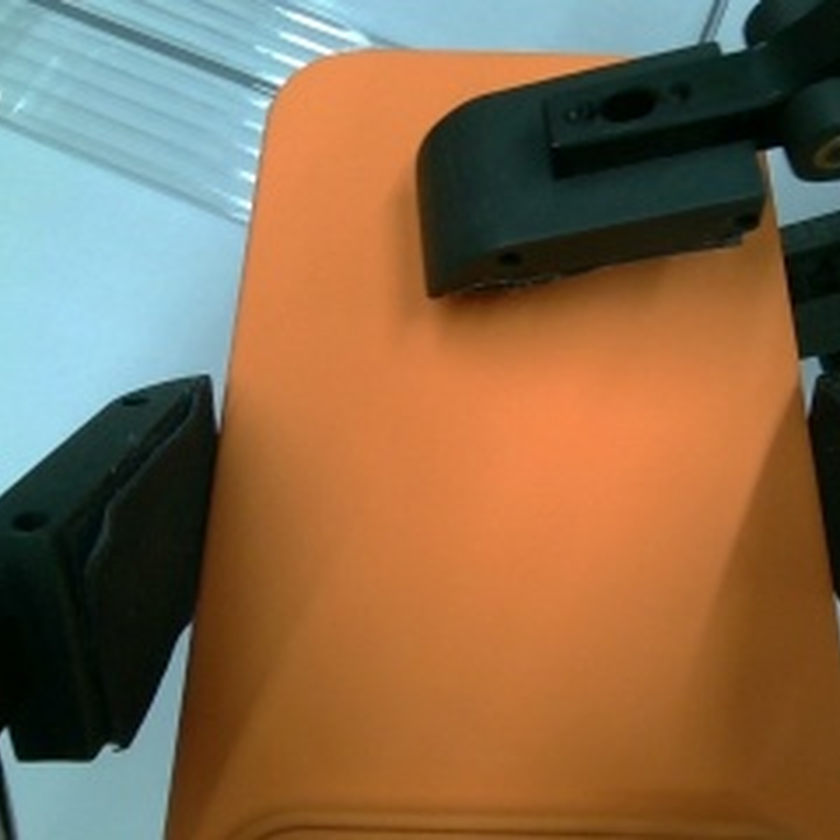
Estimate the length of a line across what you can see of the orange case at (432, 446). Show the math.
Actual size ≈ 6.7 cm
Opposite edges: (222, 446), (806, 446)
Apparent size = 806 - 222 = 584 px
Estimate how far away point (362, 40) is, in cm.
28.7
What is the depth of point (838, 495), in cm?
8.5
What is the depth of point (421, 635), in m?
0.079
